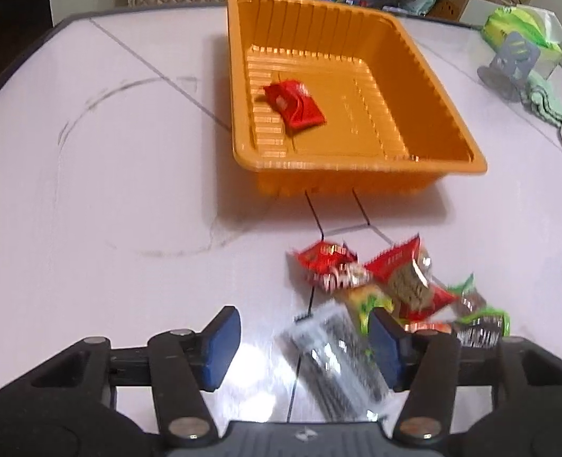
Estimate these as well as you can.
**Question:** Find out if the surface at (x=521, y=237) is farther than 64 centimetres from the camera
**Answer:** No

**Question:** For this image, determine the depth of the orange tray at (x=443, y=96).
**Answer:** The orange tray at (x=443, y=96) is at a depth of 35.2 centimetres.

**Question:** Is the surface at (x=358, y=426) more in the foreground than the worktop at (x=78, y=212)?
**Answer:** Yes

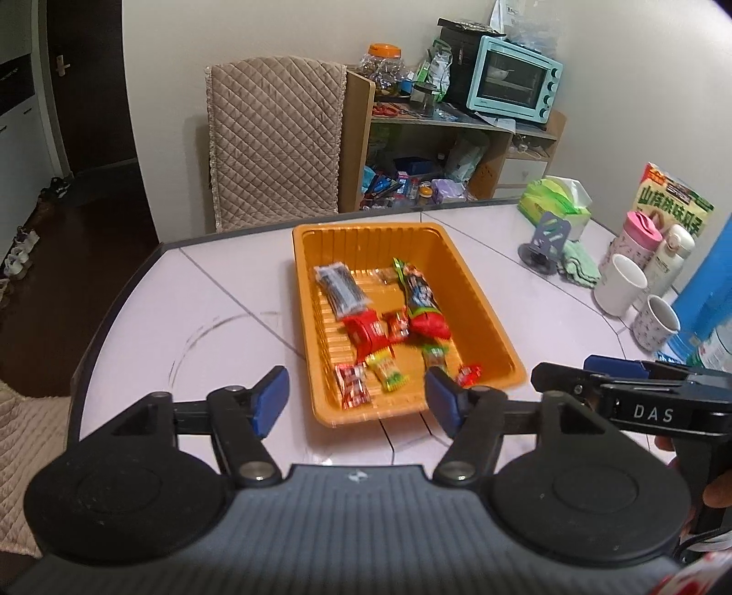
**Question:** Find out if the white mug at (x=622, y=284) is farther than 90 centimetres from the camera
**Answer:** No

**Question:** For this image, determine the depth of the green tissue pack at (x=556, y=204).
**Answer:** The green tissue pack at (x=556, y=204) is at a depth of 59.6 centimetres.

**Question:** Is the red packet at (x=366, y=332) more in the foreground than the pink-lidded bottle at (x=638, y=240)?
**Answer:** Yes

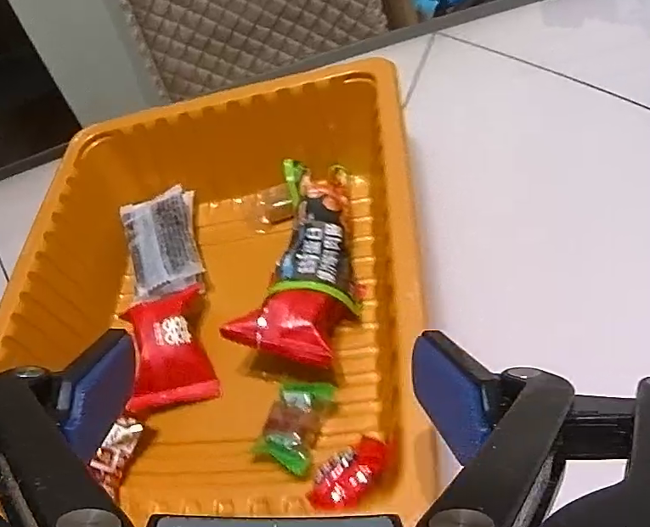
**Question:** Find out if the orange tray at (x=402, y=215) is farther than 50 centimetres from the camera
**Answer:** No

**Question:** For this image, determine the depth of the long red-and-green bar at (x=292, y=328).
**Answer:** The long red-and-green bar at (x=292, y=328) is at a depth of 28.4 centimetres.

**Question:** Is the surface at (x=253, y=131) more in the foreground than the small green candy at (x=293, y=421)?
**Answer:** No

